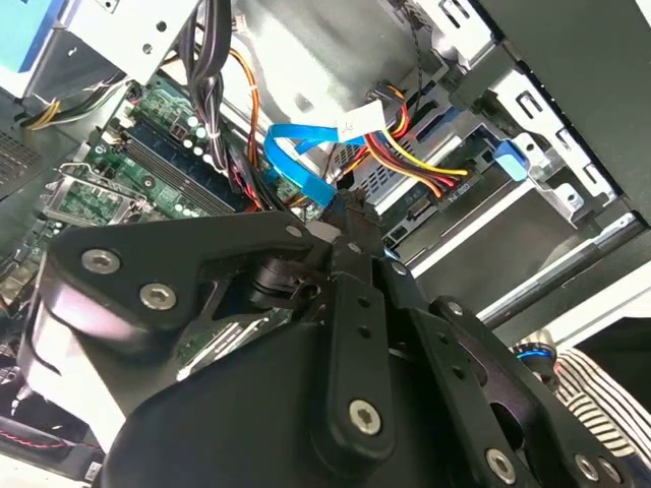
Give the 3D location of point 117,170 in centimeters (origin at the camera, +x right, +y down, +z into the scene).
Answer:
(-17.0, -5.9, 33.0)

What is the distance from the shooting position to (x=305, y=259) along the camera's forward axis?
0.375 ft

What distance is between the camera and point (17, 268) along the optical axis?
0.372m

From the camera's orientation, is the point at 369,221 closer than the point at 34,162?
Yes

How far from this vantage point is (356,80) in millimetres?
309

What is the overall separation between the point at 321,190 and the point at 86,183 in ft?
0.774

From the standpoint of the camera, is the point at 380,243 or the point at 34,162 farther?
the point at 34,162

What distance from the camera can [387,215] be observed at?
0.673 feet

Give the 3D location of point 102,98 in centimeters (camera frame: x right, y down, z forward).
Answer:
(-16.5, -10.8, 29.8)

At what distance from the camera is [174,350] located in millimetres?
72

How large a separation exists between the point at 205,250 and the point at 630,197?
0.179 metres

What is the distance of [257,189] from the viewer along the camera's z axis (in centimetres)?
27.6

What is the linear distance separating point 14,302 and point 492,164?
400 mm

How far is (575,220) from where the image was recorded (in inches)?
7.61

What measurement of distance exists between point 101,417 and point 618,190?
0.203 meters

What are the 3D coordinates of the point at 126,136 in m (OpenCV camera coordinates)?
(-0.146, -0.078, 0.297)

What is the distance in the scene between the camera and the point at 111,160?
326 mm

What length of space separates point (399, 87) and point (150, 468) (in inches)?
11.90

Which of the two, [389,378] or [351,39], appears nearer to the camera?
[389,378]

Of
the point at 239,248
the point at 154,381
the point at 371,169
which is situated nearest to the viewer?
the point at 154,381

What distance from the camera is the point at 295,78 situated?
30.8cm

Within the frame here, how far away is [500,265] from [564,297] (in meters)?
0.043

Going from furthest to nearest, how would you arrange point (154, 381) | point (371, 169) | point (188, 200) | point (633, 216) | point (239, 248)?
point (188, 200) → point (371, 169) → point (633, 216) → point (239, 248) → point (154, 381)
